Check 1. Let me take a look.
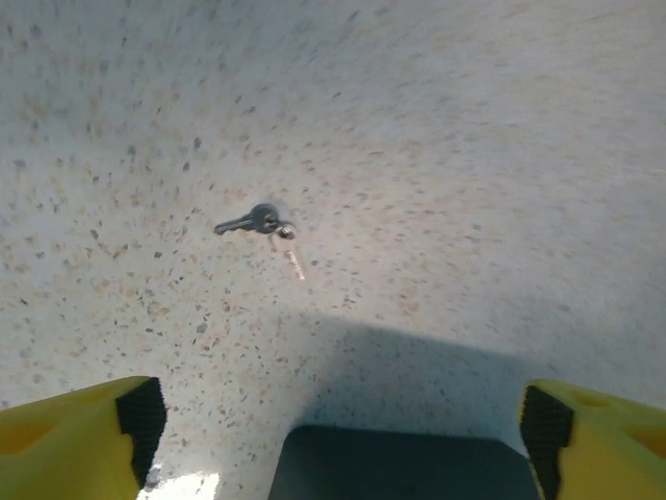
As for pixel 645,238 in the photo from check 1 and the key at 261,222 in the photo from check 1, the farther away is pixel 645,238 in the photo from check 1.
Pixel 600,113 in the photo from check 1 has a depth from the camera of 0.30 meters.
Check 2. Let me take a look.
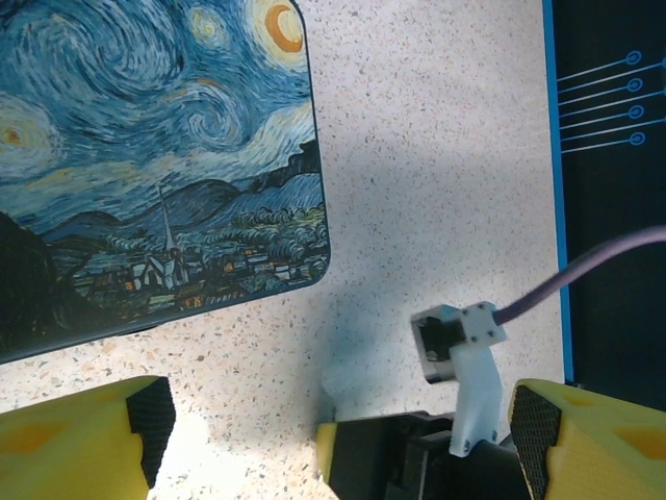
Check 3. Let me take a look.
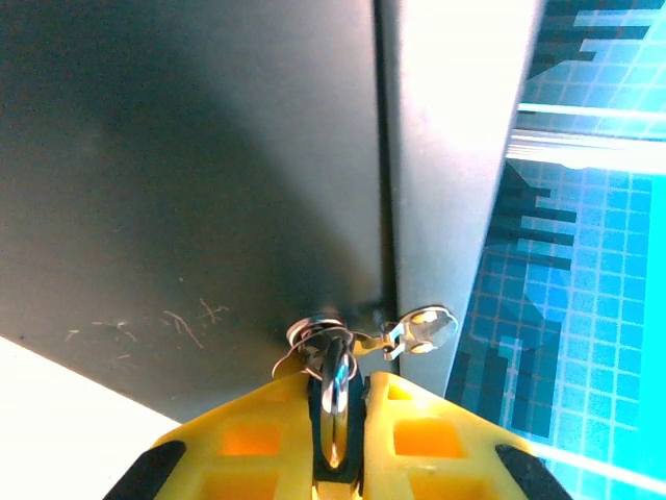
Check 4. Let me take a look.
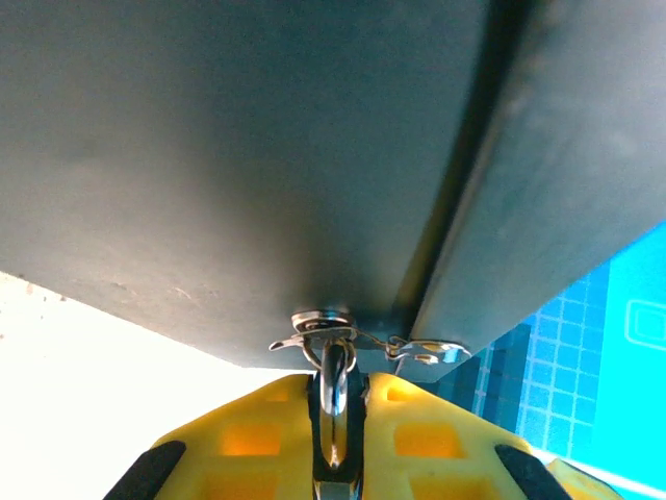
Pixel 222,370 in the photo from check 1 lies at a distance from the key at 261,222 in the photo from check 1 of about 0.07 meters.
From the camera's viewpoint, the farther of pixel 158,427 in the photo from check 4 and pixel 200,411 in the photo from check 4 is pixel 200,411 in the photo from check 4.
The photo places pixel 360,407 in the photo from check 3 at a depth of 0.08 meters.
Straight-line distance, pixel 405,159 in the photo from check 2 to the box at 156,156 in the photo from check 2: 0.25 meters.
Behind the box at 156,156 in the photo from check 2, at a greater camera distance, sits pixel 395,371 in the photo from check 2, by 0.20 meters.
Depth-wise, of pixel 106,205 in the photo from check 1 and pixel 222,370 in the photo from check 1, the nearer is pixel 106,205 in the photo from check 1.
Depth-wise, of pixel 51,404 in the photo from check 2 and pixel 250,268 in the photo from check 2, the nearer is pixel 51,404 in the photo from check 2.
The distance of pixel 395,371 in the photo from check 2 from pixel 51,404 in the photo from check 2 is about 0.29 meters.
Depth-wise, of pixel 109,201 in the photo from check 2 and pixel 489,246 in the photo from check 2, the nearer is pixel 109,201 in the photo from check 2.
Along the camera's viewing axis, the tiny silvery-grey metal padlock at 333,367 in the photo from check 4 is 0.07 meters out.
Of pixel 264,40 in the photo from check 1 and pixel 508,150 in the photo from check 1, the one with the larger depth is pixel 508,150 in the photo from check 1.
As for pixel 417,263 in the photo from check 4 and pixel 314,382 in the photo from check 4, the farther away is pixel 314,382 in the photo from check 4.
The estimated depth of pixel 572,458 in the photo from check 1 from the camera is 0.07 meters.
